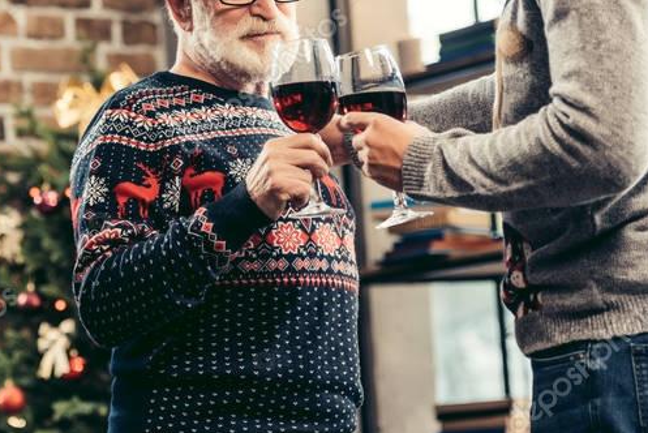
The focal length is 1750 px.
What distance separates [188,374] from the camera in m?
1.92

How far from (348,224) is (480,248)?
2348mm

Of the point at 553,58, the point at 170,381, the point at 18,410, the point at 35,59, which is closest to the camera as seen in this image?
the point at 553,58

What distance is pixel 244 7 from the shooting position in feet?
6.88

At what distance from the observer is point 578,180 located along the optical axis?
1.57 meters

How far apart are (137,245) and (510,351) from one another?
3.10 meters

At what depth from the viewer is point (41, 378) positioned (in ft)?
14.3

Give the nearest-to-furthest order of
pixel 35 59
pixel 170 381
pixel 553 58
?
pixel 553 58
pixel 170 381
pixel 35 59

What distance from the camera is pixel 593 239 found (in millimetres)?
1635

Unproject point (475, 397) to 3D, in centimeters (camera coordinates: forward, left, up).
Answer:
(494, -42, -50)

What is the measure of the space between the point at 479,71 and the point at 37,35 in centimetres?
145

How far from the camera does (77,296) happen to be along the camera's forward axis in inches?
78.2

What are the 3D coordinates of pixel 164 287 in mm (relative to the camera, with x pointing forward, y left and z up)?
(1874, 171, -76)

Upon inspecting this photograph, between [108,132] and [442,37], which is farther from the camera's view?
[442,37]

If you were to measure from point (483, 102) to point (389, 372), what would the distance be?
290 centimetres

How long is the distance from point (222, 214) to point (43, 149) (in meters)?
3.00

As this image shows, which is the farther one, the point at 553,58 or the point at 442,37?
the point at 442,37

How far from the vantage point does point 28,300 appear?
4.33 metres

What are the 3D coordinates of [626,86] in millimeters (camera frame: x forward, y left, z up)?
(1553, -265, 114)

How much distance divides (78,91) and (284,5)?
2.42 m

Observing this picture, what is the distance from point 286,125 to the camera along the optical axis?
6.76 feet

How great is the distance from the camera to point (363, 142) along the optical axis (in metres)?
1.75

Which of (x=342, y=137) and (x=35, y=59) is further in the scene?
(x=35, y=59)
